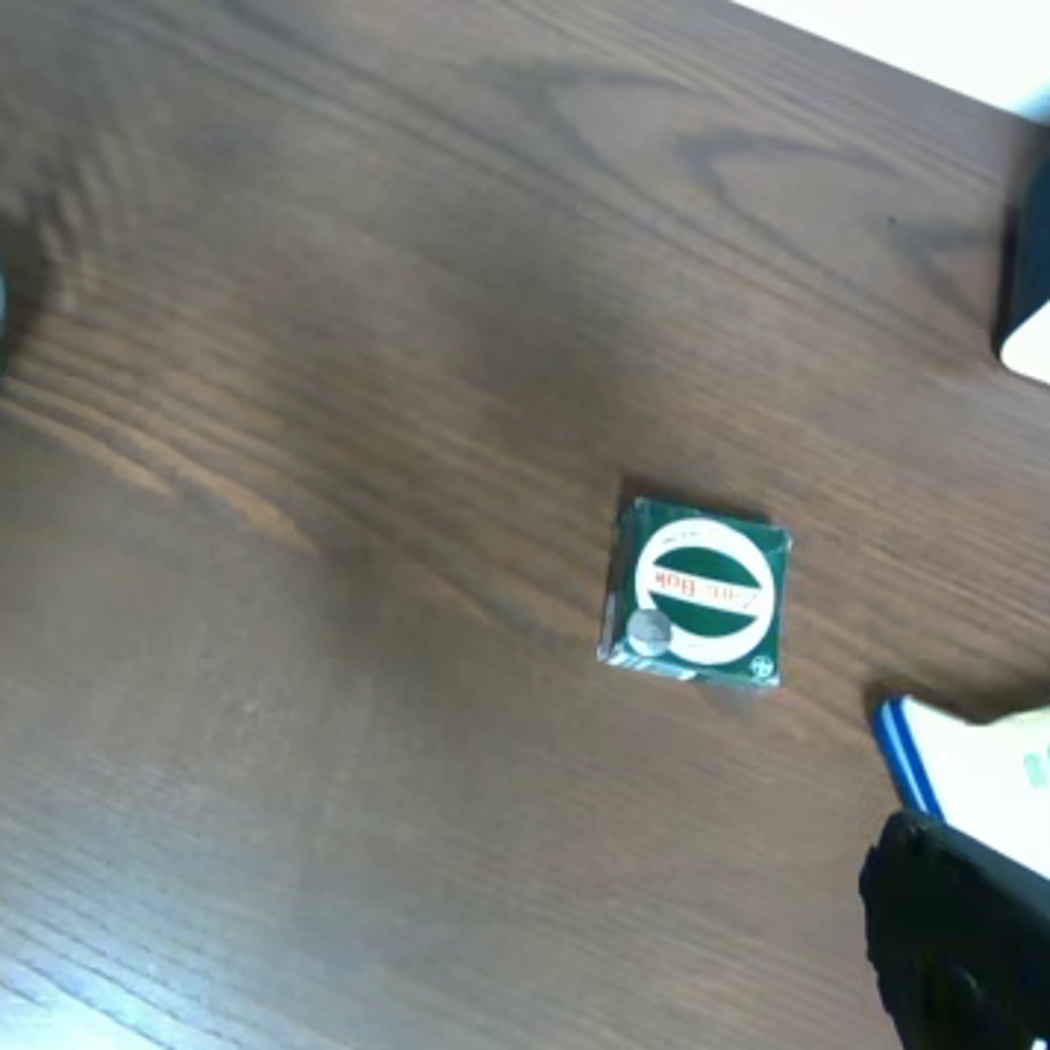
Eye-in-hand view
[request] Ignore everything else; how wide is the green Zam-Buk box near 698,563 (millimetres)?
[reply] 66
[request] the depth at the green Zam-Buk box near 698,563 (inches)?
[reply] 14.4
